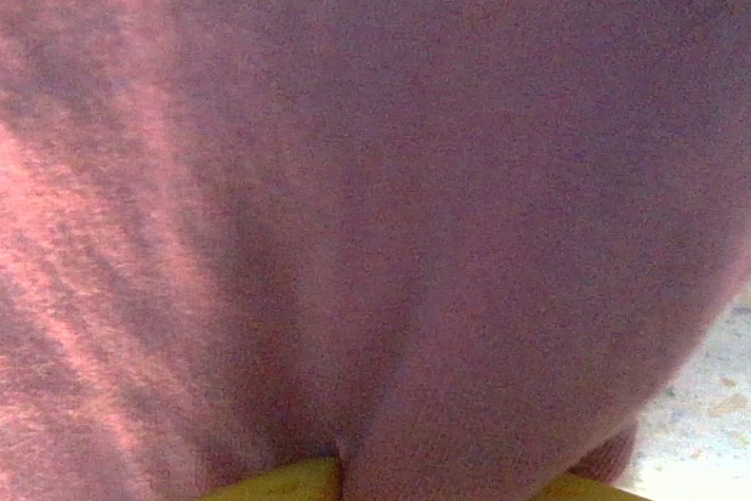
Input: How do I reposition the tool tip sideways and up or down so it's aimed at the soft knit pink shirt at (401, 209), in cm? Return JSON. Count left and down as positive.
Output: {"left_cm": 0.3, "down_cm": -4.5}
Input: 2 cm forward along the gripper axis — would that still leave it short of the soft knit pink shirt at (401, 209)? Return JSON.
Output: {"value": false}
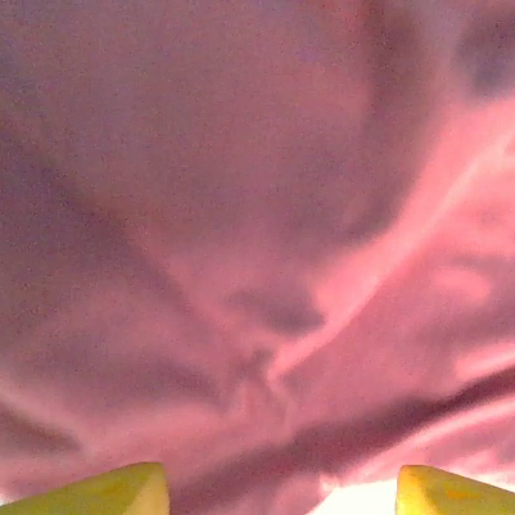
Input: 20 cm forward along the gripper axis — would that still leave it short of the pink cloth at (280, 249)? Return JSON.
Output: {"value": false}
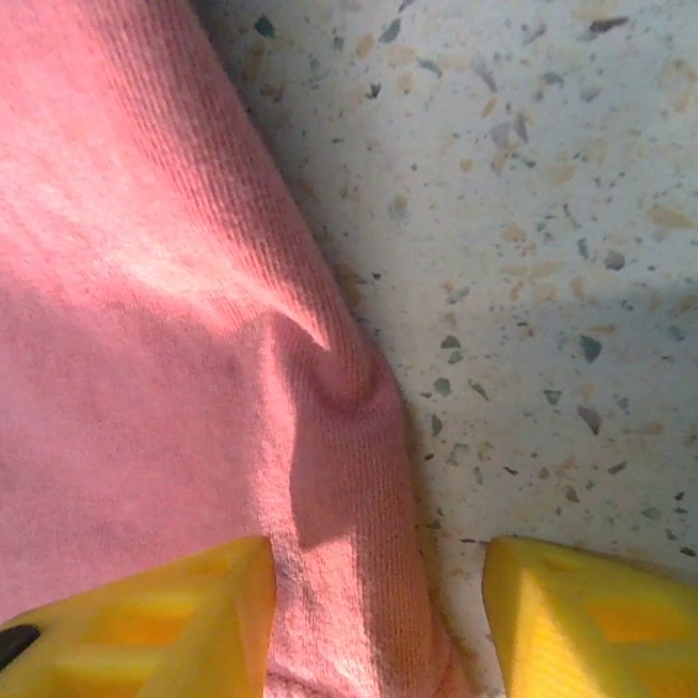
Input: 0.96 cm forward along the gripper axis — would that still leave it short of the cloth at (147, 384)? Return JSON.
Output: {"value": true}
